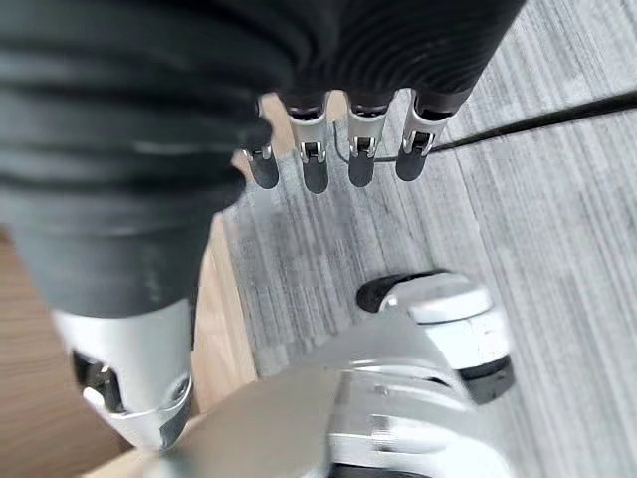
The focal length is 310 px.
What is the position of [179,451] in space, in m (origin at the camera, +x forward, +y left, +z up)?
(0.105, 0.040, -0.065)

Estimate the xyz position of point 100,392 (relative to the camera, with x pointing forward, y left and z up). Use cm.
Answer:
(6.6, 4.2, -2.9)

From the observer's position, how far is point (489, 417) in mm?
544

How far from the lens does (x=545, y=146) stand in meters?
0.552

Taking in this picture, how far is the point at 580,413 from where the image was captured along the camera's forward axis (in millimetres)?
504

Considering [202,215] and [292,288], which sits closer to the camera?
[202,215]

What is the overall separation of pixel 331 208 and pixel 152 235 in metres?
0.625

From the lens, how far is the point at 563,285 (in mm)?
525

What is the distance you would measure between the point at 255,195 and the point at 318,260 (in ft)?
0.700

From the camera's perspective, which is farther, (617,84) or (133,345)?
(617,84)

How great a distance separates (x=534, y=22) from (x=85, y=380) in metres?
0.852

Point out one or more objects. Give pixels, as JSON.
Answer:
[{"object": "floor", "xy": [557, 249]}]

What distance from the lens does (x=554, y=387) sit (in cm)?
51.8

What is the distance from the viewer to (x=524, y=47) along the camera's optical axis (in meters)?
0.592

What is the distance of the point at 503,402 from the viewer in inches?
21.26

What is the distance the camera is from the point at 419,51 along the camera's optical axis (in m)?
0.070

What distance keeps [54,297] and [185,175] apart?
0.097 ft

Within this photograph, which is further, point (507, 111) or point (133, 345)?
point (507, 111)
